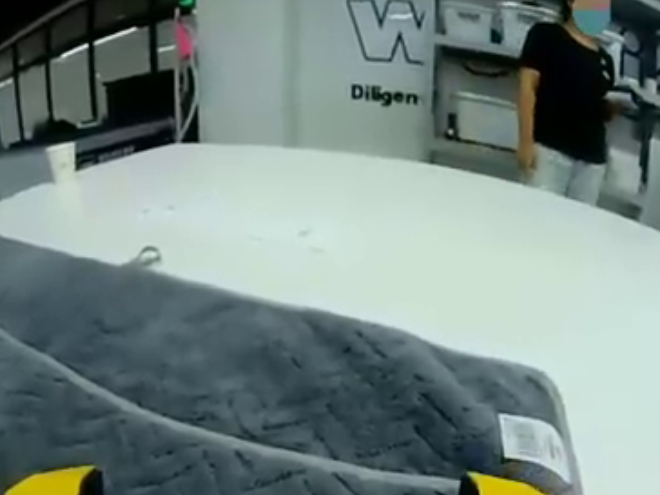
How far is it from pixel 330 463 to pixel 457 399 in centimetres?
8.3

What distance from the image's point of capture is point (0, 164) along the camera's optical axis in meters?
2.01

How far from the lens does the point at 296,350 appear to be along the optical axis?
0.753 feet

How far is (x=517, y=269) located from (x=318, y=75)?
97.78 inches

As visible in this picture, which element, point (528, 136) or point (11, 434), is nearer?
point (11, 434)

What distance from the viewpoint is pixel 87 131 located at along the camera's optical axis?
216.2cm

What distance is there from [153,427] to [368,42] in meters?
2.68

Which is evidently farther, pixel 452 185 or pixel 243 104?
pixel 243 104

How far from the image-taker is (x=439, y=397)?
0.643 feet

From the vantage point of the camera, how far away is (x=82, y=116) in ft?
12.20

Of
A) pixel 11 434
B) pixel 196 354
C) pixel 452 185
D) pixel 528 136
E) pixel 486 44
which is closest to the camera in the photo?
pixel 11 434

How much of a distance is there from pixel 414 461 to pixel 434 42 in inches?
79.50

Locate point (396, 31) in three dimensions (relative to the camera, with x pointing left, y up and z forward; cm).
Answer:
(-49.3, 145.4, 227.3)

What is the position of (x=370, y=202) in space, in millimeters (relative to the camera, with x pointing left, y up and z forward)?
(-61, 67, 562)

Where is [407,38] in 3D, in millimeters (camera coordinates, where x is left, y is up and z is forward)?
(-559, 1399, 2273)

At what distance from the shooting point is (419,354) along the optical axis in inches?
9.18

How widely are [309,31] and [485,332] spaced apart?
268.3cm

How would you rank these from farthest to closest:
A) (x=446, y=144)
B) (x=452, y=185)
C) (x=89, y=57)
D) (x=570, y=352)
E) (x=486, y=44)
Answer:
(x=89, y=57), (x=446, y=144), (x=486, y=44), (x=452, y=185), (x=570, y=352)

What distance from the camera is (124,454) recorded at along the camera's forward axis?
140mm

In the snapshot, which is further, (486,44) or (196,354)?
(486,44)

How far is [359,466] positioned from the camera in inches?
5.98

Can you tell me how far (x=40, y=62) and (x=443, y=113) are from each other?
192.01 inches

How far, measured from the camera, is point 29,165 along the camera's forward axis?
1886mm
